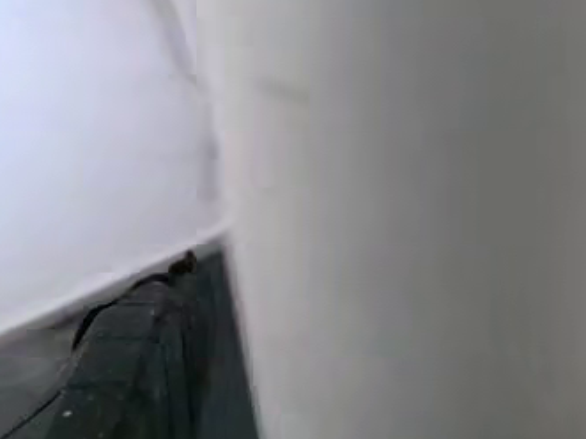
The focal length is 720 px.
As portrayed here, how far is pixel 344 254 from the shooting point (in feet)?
0.181

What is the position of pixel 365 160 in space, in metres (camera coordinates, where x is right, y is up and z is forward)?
(0.005, 0.004, 0.052)

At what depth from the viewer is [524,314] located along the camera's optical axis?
5.3 cm

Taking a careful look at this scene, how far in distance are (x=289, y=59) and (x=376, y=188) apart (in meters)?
0.012

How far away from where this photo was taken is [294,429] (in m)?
0.062

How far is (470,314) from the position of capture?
54 mm

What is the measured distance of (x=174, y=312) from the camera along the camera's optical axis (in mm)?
86

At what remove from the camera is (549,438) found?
0.185ft

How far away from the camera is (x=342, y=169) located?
0.175 feet

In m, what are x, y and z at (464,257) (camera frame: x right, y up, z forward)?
(0.013, -0.003, 0.052)

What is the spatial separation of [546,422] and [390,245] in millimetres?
19

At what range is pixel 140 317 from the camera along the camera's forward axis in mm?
82

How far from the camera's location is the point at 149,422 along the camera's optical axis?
2.83 inches

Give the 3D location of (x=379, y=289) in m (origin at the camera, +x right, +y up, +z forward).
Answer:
(0.007, -0.005, 0.055)

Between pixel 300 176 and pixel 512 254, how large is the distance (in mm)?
17
